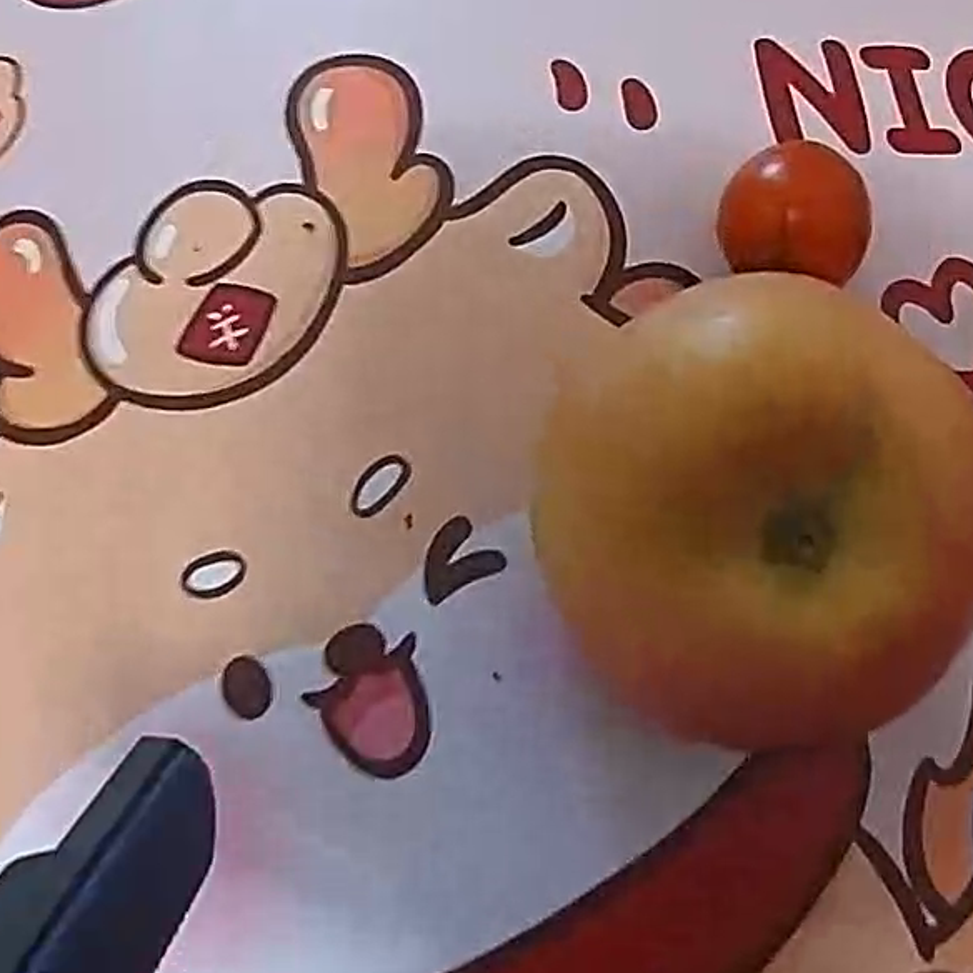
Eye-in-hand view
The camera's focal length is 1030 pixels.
Q: I'm curious how wide the red-yellow apple seen at (x=768, y=498) is. Tell me briefly.
A: Around 6.1 centimeters across.
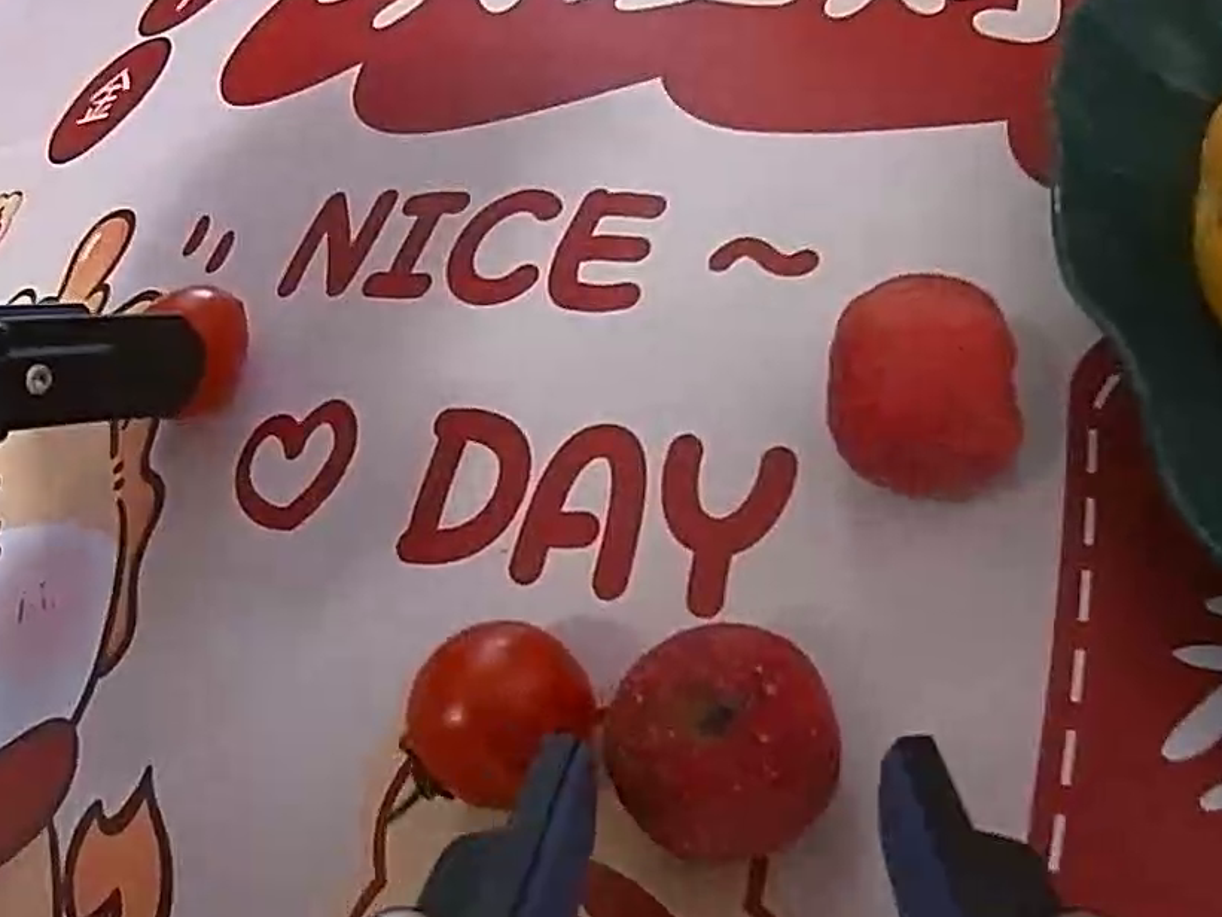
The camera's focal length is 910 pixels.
Q: I'm curious how wide the small red apple seen at (x=719, y=731) is. Tell me briefly.
A: Around 3.1 centimeters across.
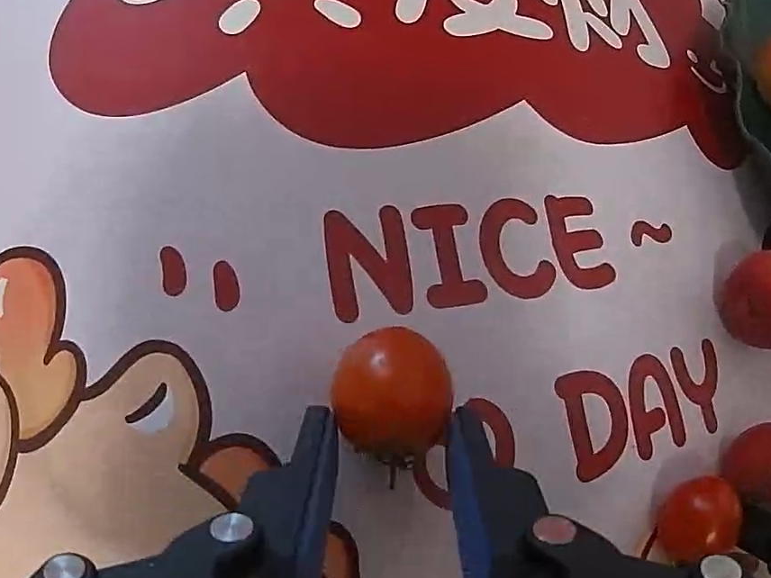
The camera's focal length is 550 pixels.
Q: I'm curious how wide the smooth orange-red round tomato seen at (x=393, y=396) is. Tell me briefly.
A: Around 2.6 centimeters across.
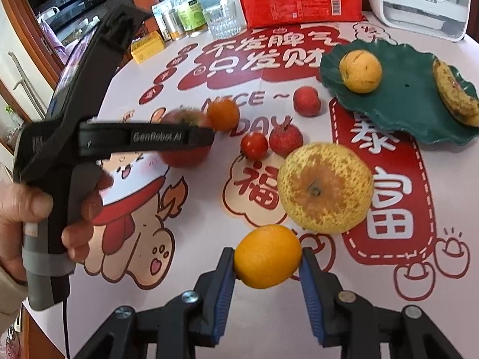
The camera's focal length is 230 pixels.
Q: I'm curious how wide the rough yellow fruit seen at (x=325, y=184) is. Tell me briefly.
A: Around 6.5 centimeters across.
